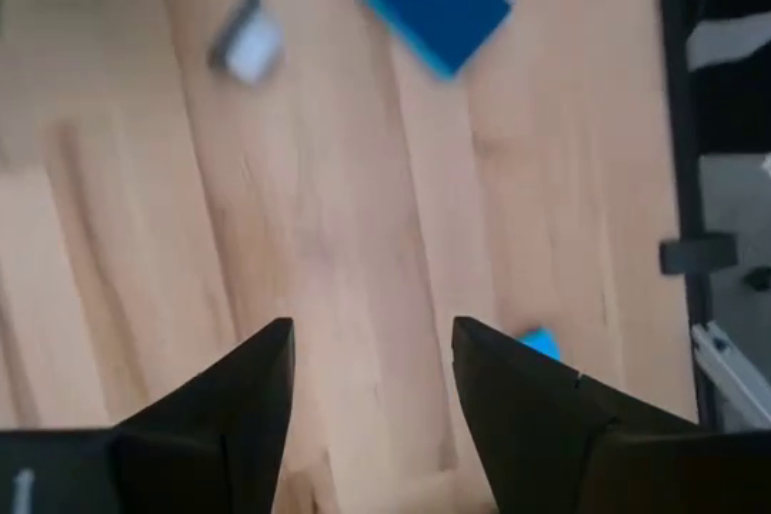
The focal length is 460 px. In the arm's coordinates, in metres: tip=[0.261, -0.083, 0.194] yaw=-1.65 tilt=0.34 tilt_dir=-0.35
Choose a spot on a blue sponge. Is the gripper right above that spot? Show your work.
Blue sponge: at (447, 27)
Where the gripper would land: (322, 284)
Offset right in the picture ≈ 0.078 m
Offset up in the picture ≈ 0.165 m
Picture right, in the arm's axes = (cos(yaw), sin(yaw)) = (cos(-1.65), sin(-1.65)) = (-0.079, -0.997)
Picture up, in the arm's axes = (-sin(yaw), cos(yaw)) = (0.997, -0.079)
Move = offset right * picture right + offset up * picture up = 0.078 * (-0.079, -0.997) + 0.165 * (0.997, -0.079) = (0.158, -0.091) m
Target = tip + move = (0.261, -0.083) + (0.158, -0.091) = (0.419, -0.174) m
Distance to move = sqrt(0.158^2 + (-0.091)^2) = 0.182 m
Lined up (within 0.02 m)? 0.182 >= 0.02, so no
